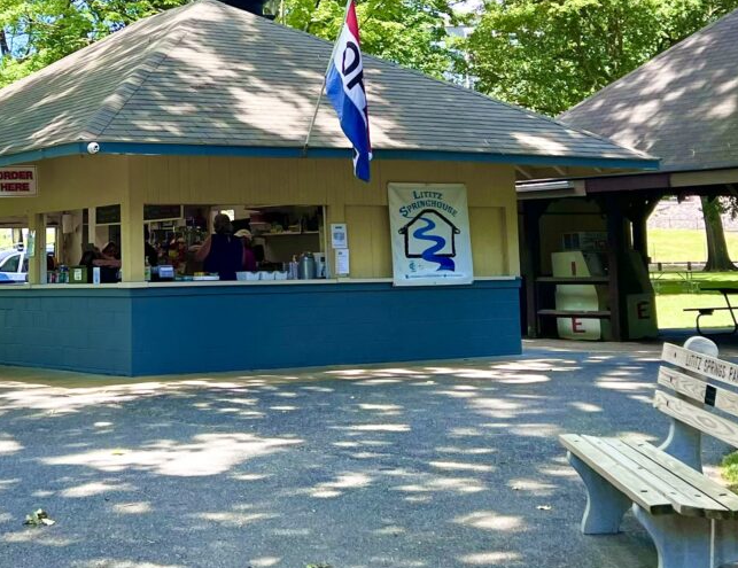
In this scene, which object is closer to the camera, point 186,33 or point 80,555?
point 80,555

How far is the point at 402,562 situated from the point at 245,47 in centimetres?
1125

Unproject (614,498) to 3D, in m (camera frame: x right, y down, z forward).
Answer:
(1.25, 1.10, 5.89)

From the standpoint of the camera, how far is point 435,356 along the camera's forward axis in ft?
49.6

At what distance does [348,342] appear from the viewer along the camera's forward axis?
14.5m

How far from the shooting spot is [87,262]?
1417 cm

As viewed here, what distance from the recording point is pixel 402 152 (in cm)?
1356

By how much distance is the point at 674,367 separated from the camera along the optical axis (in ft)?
20.1

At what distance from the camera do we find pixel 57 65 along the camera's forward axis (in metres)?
18.4

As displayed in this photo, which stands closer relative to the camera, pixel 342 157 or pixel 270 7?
pixel 342 157

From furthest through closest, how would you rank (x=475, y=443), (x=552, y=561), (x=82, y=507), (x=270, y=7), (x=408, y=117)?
(x=270, y=7) → (x=408, y=117) → (x=475, y=443) → (x=82, y=507) → (x=552, y=561)

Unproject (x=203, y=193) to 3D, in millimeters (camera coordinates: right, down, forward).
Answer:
(-2020, -1107, 13598)

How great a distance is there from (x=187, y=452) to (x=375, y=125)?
22.9ft

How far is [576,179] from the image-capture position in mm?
17785

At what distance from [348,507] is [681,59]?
16.5 m

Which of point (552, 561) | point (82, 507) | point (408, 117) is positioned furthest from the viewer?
point (408, 117)

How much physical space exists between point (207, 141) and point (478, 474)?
6.15 metres

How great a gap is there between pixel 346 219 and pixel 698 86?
8.03 metres

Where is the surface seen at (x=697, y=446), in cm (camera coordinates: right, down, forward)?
(175, 87, 617)

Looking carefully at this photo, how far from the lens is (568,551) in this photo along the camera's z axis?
5559 mm

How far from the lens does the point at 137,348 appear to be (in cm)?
1302

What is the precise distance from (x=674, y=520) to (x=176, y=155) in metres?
8.70

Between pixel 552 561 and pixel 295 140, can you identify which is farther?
pixel 295 140
